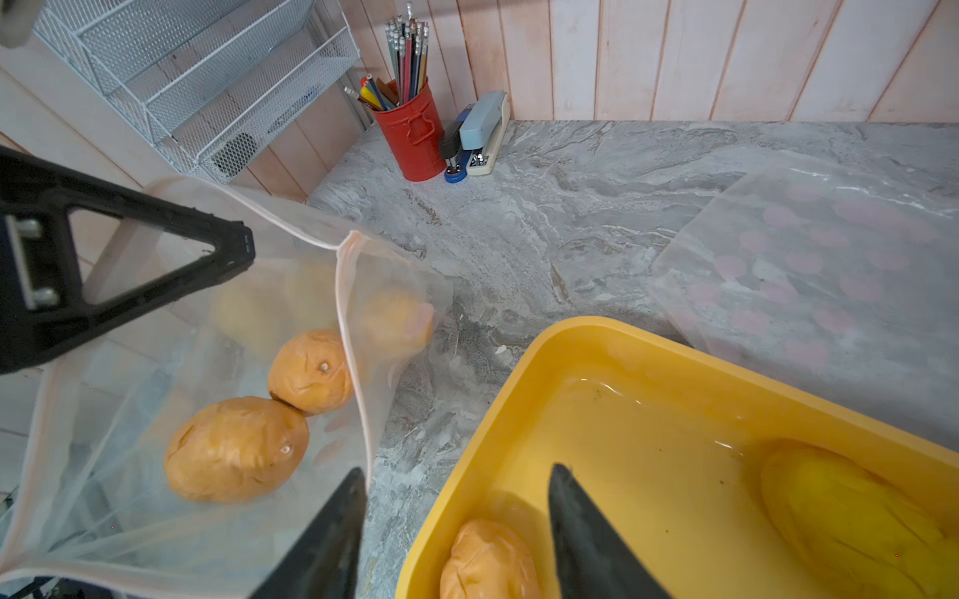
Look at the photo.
What is the vector from the point where the gripper's fingertips close together to the lone tan potato? Camera axes: x right, y down, z forward. Unit: inches. -> (0.7, 4.2, 4.6)
